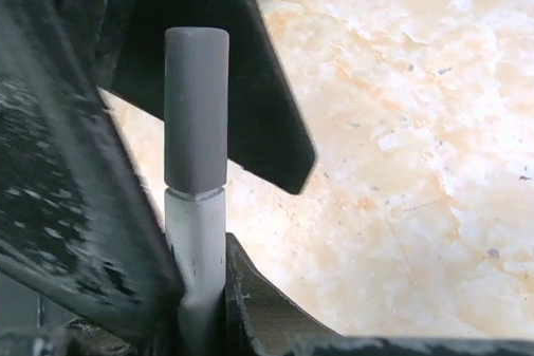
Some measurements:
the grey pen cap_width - 1.2 centimetres
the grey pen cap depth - 8.4 centimetres
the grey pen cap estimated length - 3.1 centimetres
